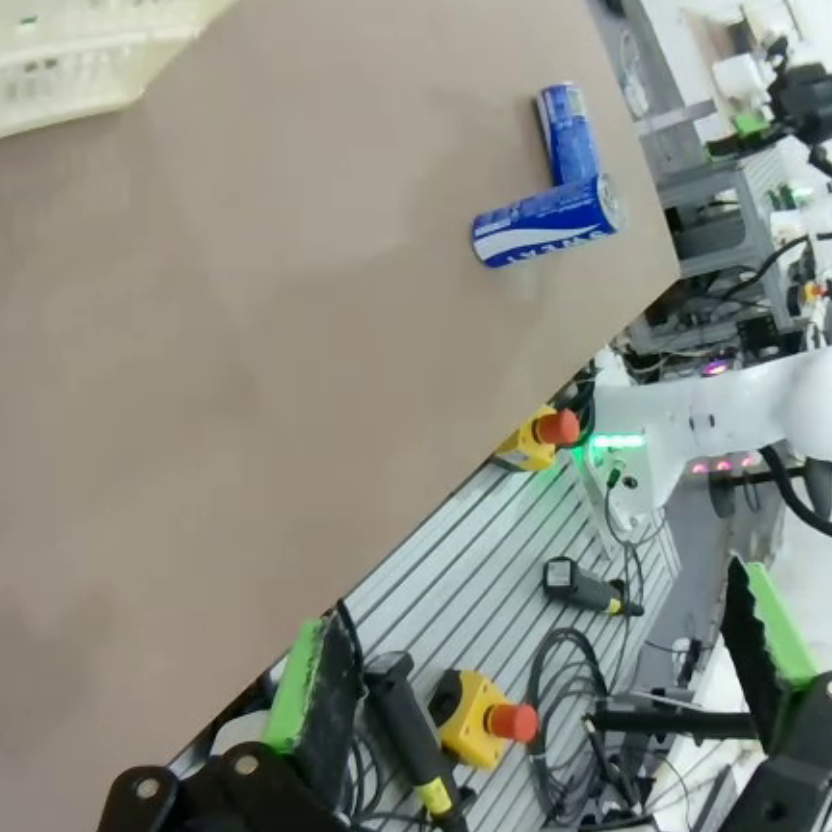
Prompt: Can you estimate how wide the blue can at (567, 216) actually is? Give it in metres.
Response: Roughly 0.048 m

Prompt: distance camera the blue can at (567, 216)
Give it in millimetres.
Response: Roughly 555 mm

